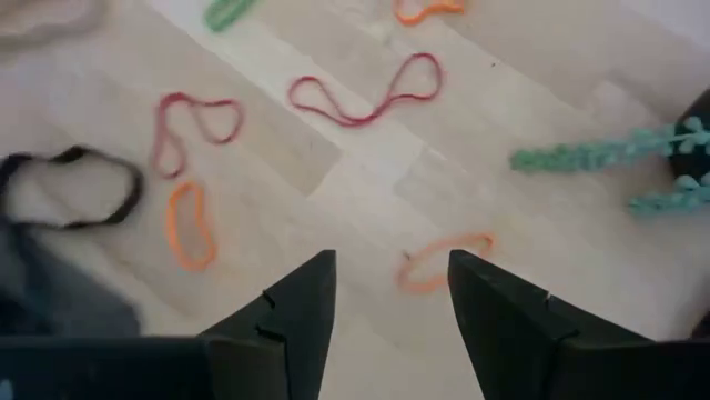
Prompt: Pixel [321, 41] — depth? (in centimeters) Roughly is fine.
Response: About 31 centimeters.

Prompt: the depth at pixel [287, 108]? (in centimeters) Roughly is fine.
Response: Pixel [287, 108] sits about 31 centimeters away.

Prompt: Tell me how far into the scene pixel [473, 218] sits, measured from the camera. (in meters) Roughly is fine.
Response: About 0.28 meters from the camera.

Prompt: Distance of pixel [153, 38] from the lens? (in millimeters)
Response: It's about 331 millimeters away.

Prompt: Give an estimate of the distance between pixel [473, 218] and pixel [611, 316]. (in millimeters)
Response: I'd say 120 millimeters.

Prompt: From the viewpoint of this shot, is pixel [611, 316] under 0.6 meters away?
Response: Yes

